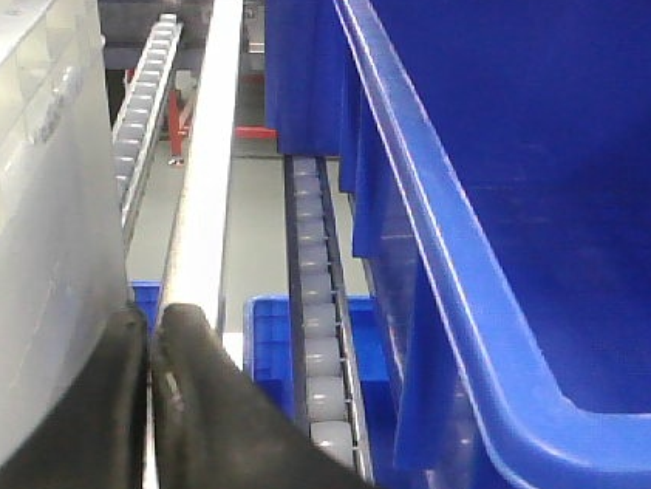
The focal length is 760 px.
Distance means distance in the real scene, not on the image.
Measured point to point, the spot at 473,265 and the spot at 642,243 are 39.7 centimeters apart.
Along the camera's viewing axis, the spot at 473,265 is 22.3 centimeters out.
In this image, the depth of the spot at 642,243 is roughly 57.3 centimeters.
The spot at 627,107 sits 61.7 centimeters from the camera.
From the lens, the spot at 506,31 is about 57.2 centimeters away.
